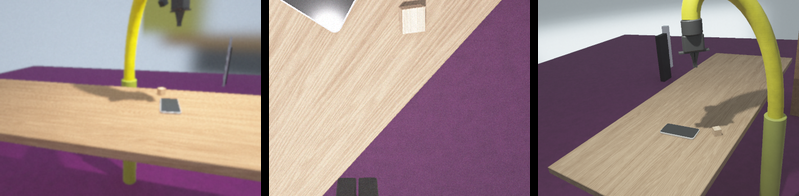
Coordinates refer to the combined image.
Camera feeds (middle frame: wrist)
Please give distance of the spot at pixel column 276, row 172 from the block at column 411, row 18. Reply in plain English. The distance from the spot at pixel column 276, row 172 to the block at column 411, row 18 is 0.361 metres.
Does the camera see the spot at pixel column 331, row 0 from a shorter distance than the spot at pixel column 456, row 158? yes
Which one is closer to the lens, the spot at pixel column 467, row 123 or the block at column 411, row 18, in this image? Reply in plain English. Weighing the spot at pixel column 467, row 123 against the block at column 411, row 18 for camera distance, the nearer is the block at column 411, row 18.
